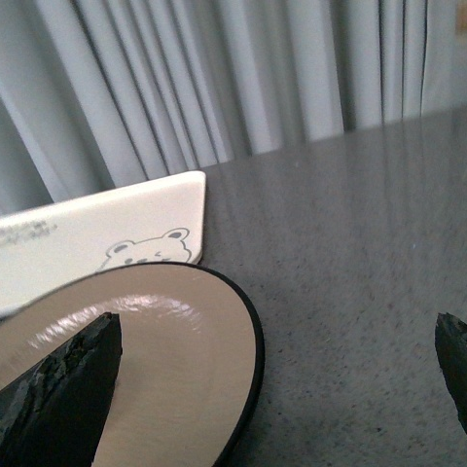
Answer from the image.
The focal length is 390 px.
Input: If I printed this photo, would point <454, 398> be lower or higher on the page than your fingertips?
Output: lower
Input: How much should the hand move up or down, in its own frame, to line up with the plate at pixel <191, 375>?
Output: down 0.134 m
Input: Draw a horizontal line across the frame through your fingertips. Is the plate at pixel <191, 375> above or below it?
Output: below
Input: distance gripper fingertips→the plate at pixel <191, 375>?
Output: 0.170 m
